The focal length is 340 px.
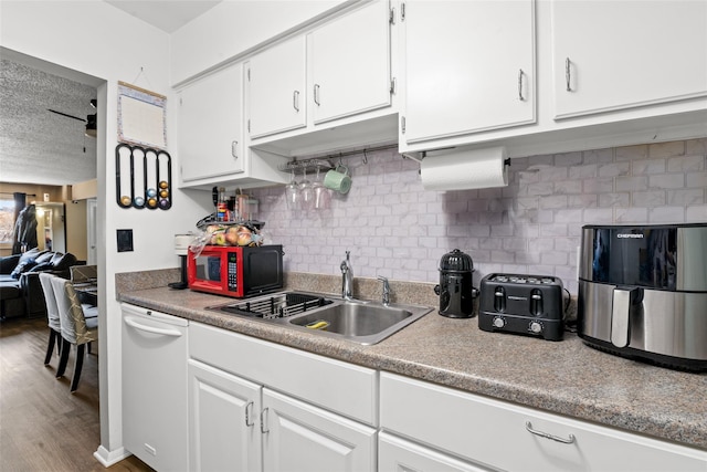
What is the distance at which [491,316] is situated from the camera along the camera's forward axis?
44.1 inches

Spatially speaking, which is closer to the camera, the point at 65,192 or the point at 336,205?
the point at 336,205

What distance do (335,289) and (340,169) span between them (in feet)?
2.08

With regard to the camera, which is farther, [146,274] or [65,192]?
[65,192]

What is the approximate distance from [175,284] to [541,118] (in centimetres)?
197

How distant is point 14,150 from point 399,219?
5829mm

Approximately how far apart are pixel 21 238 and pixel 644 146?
8437 mm

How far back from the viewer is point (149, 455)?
170cm

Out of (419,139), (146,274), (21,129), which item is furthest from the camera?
(21,129)

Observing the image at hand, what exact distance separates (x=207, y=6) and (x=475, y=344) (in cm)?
214

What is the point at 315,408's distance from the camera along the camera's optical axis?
1074mm

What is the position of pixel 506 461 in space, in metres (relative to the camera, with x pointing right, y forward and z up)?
(0.34, 0.76, -0.51)

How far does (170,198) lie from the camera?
2.11 metres

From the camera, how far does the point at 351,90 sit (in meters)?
1.38

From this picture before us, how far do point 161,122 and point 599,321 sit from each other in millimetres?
2332

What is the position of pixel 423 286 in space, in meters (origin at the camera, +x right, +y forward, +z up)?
(0.32, 1.53, -0.23)

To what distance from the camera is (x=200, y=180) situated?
6.53 ft

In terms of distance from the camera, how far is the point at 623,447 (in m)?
0.66

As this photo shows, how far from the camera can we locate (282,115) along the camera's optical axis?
160cm

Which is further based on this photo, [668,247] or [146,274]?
[146,274]

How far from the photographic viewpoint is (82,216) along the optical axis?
6.76 m

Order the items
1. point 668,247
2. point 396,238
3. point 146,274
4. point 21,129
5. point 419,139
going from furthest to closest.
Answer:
point 21,129 → point 146,274 → point 396,238 → point 419,139 → point 668,247

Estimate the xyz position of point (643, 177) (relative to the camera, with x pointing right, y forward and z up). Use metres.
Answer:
(0.97, 1.14, 0.20)
